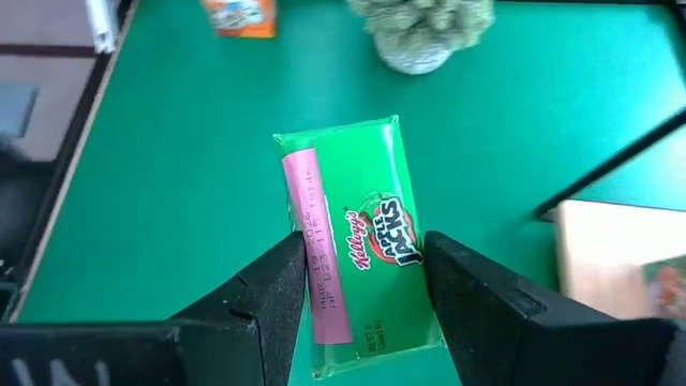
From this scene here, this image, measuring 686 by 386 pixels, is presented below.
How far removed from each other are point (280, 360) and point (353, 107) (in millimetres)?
351

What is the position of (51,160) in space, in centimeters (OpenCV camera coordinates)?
(-31.5, -3.5, 37.6)

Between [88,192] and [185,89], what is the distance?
154 millimetres

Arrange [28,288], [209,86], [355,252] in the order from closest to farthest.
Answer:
[355,252]
[28,288]
[209,86]

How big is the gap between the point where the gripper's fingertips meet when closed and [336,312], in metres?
0.025

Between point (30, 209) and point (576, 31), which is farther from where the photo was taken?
point (576, 31)

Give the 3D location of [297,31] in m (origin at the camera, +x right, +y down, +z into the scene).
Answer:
(-0.056, -0.204, 0.441)

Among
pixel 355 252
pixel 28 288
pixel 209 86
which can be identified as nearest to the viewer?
pixel 355 252

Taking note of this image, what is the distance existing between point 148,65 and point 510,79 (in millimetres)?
437

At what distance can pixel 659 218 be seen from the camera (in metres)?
0.304

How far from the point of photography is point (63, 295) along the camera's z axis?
325 millimetres

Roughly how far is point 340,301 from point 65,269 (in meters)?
0.361

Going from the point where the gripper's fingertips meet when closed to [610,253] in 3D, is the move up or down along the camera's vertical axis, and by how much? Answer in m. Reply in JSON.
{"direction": "down", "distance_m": 0.033}

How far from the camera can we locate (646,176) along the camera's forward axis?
36.5cm

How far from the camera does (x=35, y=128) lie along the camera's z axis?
39.2 cm

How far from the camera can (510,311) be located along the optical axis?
0.063m

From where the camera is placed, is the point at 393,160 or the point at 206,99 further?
the point at 206,99

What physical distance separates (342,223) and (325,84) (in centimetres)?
34.4

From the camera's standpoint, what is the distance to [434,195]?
0.360 metres

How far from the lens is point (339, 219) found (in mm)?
97

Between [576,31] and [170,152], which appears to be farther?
[576,31]

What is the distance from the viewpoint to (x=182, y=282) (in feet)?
1.079

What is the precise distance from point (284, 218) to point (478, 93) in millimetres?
263

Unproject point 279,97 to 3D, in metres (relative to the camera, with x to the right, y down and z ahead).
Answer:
(-0.072, -0.111, 0.405)

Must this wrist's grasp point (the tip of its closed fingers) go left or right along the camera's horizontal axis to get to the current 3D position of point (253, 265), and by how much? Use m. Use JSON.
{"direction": "left", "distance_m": 0.031}

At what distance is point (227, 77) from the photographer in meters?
0.416

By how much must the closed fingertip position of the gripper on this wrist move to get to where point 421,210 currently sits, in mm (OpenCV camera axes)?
(70, 0, 245)
